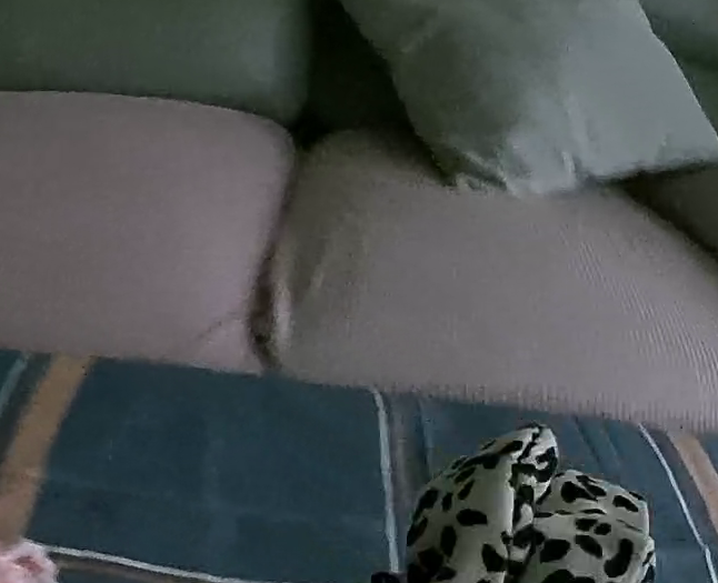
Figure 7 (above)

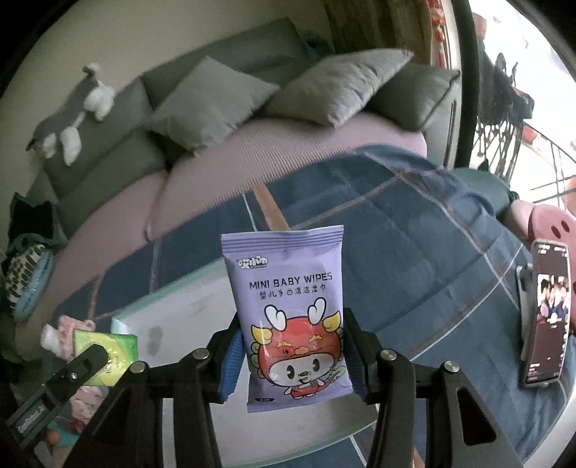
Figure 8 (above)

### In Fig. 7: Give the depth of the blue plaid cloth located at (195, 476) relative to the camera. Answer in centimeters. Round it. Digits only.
35

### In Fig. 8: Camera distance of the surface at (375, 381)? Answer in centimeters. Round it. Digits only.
7

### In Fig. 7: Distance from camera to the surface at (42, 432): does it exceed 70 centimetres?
No.

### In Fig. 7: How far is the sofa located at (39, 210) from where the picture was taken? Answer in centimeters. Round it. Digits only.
58

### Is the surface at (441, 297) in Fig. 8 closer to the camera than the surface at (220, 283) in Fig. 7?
Yes.

